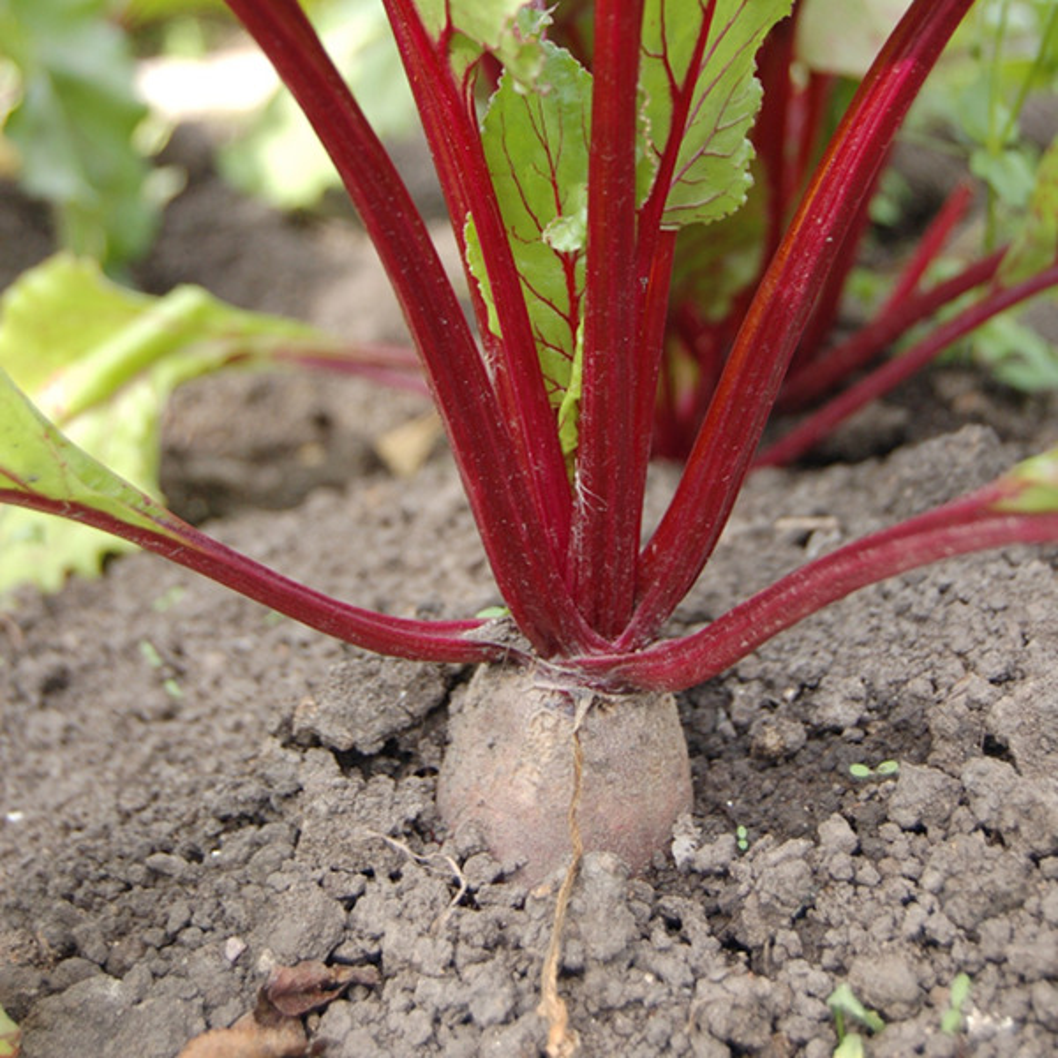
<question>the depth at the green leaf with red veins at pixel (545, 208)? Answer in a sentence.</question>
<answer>The picture puts the green leaf with red veins at pixel (545, 208) at a depth of 46.5 cm.</answer>
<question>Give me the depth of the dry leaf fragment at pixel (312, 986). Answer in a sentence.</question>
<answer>Seen from the camera, the dry leaf fragment at pixel (312, 986) lies at a depth of 45.1 cm.</answer>
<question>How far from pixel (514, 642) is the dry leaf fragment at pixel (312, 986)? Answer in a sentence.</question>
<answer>Taking depth into account, the dry leaf fragment at pixel (312, 986) and pixel (514, 642) are 10.4 cm apart.</answer>
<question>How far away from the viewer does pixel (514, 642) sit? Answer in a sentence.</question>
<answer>Pixel (514, 642) sits 48.7 cm from the camera.</answer>
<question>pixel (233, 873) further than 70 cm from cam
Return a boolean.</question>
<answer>False</answer>
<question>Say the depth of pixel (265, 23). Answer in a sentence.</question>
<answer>From the viewpoint of this photo, pixel (265, 23) is 39.6 cm away.</answer>
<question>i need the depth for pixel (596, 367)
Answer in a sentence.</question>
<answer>As far as I can tell, pixel (596, 367) is 44.5 cm from the camera.</answer>
